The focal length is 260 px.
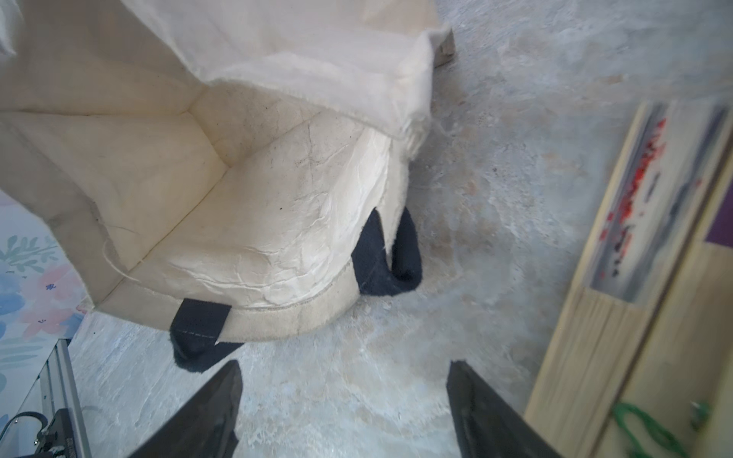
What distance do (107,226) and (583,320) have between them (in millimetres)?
315

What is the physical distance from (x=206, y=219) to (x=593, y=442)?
0.327 metres

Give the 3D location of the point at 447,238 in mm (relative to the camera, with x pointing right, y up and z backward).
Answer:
(70, -7, -193)

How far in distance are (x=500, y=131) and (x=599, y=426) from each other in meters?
0.177

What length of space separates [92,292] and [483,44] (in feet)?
1.225

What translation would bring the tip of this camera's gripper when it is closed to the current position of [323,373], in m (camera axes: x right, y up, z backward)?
(-0.025, -0.056, -0.109)

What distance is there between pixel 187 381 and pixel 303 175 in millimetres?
249

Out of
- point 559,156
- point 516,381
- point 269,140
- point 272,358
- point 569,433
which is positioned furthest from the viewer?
point 269,140

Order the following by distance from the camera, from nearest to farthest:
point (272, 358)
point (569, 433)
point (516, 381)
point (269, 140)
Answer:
1. point (569, 433)
2. point (516, 381)
3. point (272, 358)
4. point (269, 140)

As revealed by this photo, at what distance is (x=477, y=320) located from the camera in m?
0.163

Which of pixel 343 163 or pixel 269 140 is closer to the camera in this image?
pixel 343 163

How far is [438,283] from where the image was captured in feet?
0.604

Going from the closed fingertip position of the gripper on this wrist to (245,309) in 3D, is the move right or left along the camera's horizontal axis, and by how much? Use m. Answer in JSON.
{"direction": "left", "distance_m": 0.086}

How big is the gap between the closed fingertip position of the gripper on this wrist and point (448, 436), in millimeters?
98

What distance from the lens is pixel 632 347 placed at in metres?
0.117

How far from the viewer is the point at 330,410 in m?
0.190

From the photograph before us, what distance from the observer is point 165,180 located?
26.4cm

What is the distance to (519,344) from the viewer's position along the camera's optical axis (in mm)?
147

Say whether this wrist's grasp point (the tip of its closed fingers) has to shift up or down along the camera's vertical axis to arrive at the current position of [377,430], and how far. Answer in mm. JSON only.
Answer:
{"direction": "down", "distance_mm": 73}

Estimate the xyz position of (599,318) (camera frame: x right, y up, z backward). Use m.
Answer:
(0.123, -0.042, -0.128)

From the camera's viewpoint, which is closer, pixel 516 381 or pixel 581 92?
pixel 516 381

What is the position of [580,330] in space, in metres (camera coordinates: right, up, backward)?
(0.115, -0.048, -0.129)

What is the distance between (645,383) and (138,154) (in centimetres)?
37.7

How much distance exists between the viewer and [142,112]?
0.842 ft

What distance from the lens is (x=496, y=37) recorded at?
23.8cm

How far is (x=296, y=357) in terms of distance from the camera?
0.222 metres
